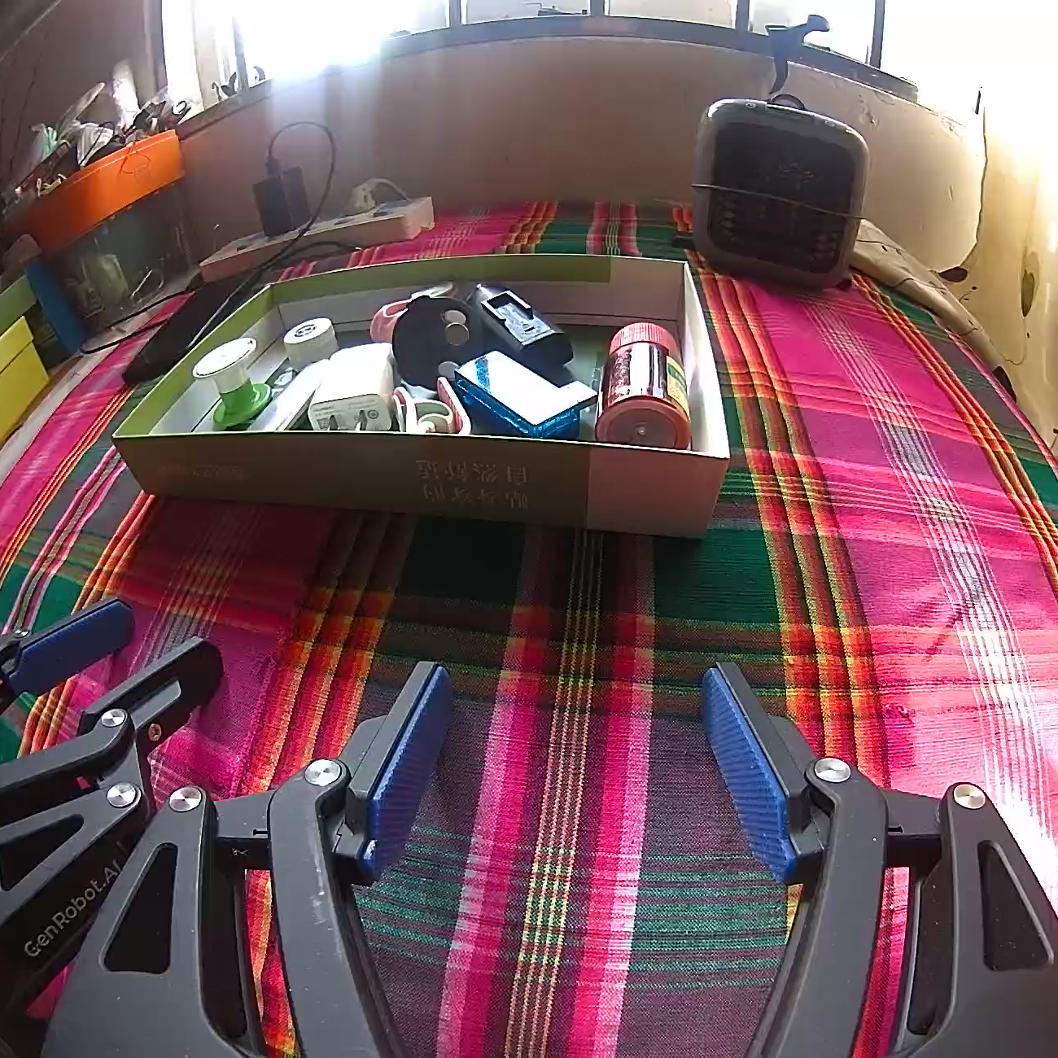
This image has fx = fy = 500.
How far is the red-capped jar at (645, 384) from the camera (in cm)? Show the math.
Actual span: about 2.8 cm
Edge pixels: (601, 380), (686, 388)
Apparent span = sqrt((686 - 601)^2 + (388 - 380)^2) = 85 px
Distance from the camera = focal length * actual span / apparent span = 500 * 2.8 / 85 = 16.5 cm
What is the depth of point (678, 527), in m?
0.150
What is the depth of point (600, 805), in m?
0.107
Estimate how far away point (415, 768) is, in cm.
8.7
